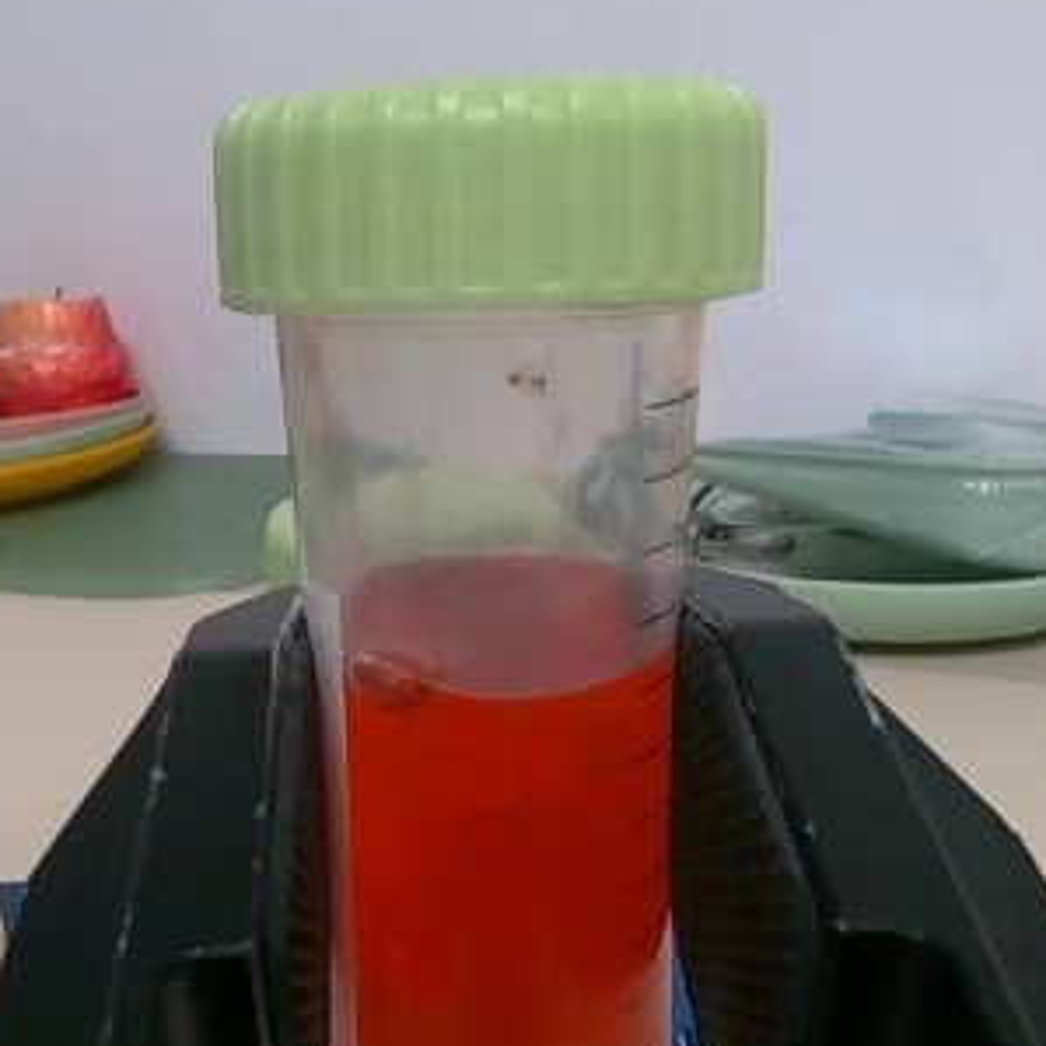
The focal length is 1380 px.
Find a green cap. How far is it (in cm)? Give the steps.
Pixel: (529, 187)
Opposite edges: (217, 200), (763, 187)
Size in the image = √((763 − 217)² + (200 − 187)²) = 546 px
True size ≈ 2.9 cm
Distance from the camera = focal length × true size / size in the image = 1380 × 2.9 / 546 = 7.3 cm
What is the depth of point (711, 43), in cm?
56.1
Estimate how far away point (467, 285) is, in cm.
7.0
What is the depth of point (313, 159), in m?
0.07
